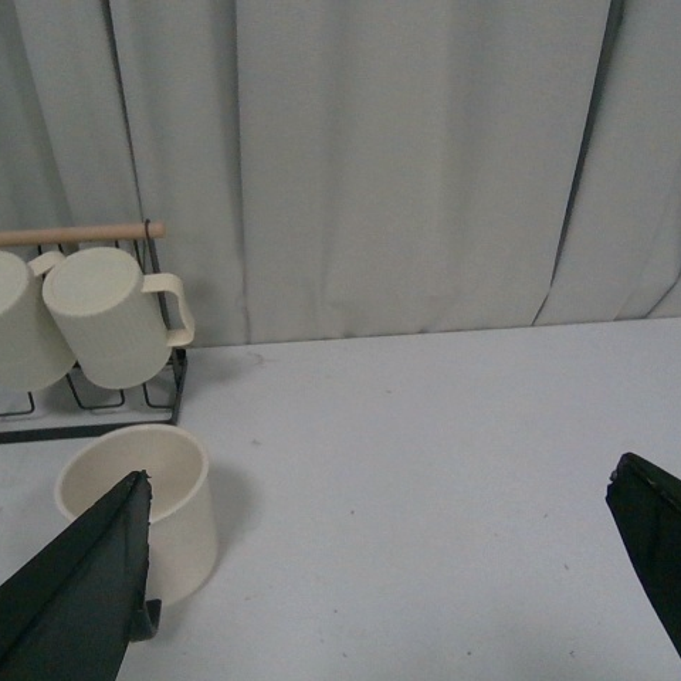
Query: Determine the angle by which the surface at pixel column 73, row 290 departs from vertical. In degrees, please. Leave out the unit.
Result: 62
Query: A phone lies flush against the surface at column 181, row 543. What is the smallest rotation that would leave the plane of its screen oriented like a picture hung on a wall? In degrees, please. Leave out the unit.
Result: 8
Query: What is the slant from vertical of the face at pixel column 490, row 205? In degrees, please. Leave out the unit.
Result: 8
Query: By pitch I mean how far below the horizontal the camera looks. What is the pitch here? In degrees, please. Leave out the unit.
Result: 30
